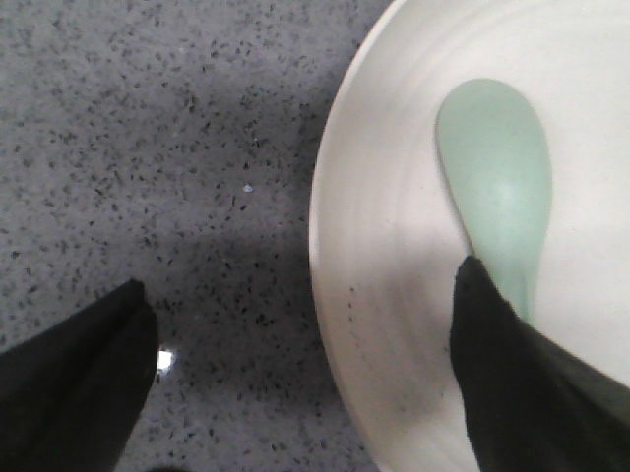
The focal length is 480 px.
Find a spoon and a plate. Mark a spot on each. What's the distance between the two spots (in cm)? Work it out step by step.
Spoon: pixel (490, 137), depth: about 16.1 cm
Plate: pixel (388, 241), depth: about 16.7 cm
Offset in the image plane: about 4.8 cm
Depth offset = 16.7 - 16.1 = 0.6 cm
Distance = sqrt(offset in the image plane^2 + depth offset^2) = sqrt(4.8^2 + 0.6^2) = 4.8 cm
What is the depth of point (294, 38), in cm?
17.6
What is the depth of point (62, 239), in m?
0.165
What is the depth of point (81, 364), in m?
0.078
